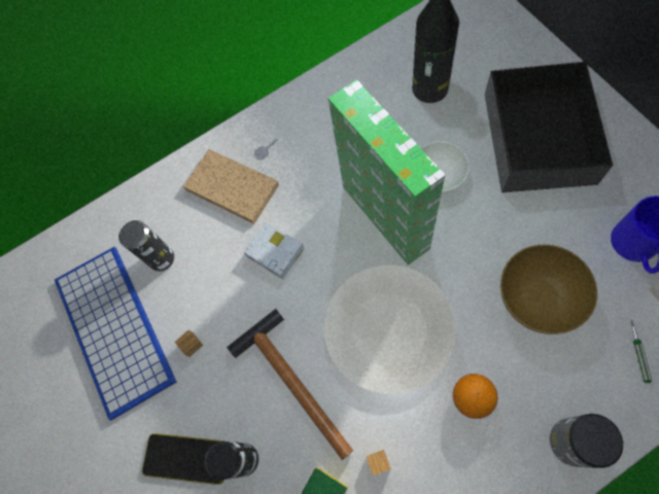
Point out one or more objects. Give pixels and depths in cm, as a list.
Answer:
- screwdriver [640,357]: 90.3 cm
- can [146,245]: 95.0 cm
- box [385,172]: 78.8 cm
- plate [389,329]: 97.0 cm

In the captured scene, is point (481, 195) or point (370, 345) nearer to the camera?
point (370, 345)

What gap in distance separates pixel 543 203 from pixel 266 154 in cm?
54.8

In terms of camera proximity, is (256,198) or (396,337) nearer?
(396,337)

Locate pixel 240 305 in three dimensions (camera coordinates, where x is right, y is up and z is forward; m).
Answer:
(-0.165, -0.108, 1.018)

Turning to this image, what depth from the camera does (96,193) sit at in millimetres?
1858

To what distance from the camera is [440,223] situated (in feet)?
3.396

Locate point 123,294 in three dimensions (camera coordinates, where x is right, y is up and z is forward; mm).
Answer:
(-387, -90, 1030)

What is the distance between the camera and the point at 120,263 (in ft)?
3.468

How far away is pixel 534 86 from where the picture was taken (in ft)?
3.611

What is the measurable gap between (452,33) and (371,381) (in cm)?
61.6

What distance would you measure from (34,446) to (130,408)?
0.183 m

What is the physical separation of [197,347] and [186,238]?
222mm

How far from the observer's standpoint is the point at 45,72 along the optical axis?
81.47 inches

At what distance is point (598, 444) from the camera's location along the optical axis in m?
0.776

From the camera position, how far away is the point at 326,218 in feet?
3.485

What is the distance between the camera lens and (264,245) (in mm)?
1024
